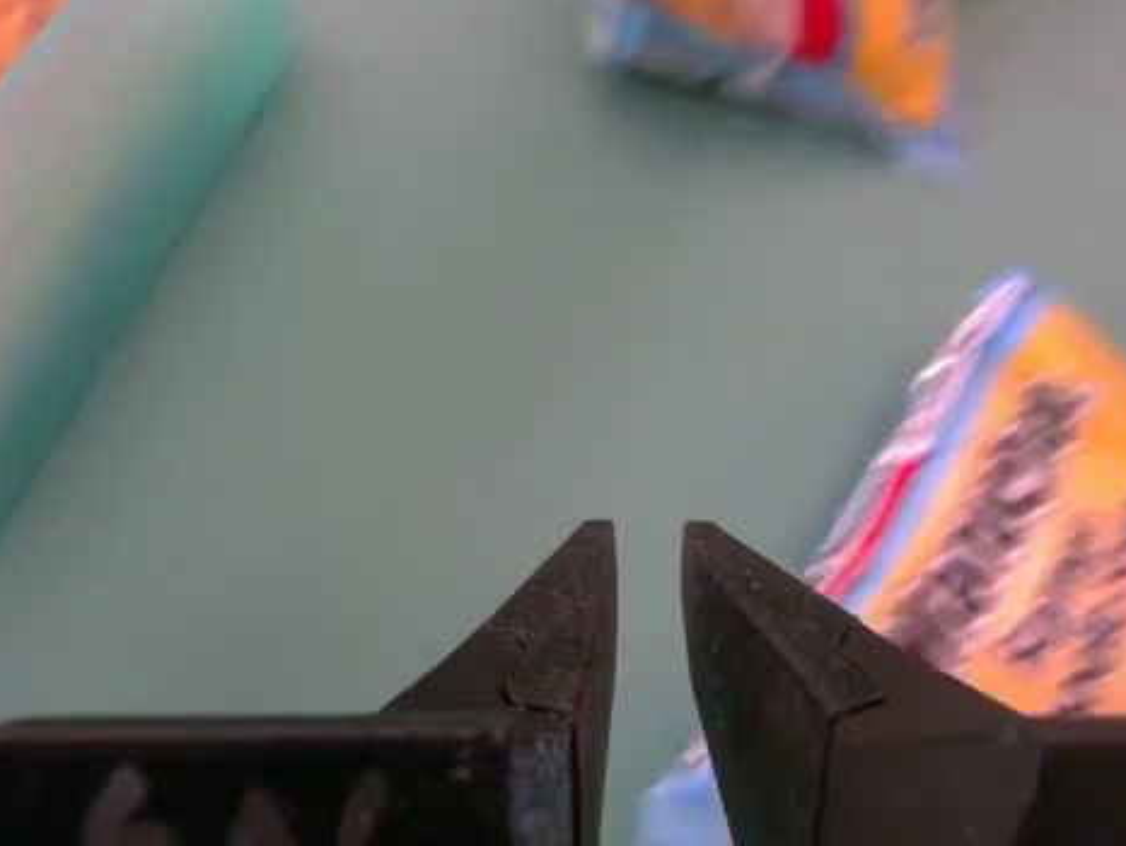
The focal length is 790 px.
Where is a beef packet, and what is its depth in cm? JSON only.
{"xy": [827, 47], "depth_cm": 20.2}
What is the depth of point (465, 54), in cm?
21.4
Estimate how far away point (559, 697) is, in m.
0.060
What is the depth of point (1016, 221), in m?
0.222
